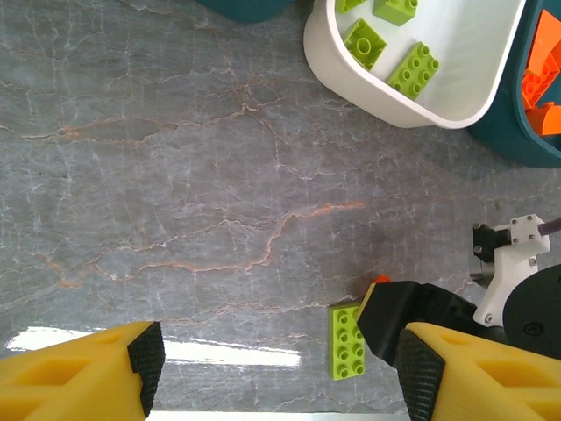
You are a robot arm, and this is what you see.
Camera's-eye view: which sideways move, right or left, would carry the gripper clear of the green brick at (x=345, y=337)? left
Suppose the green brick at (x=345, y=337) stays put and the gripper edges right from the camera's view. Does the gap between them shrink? yes
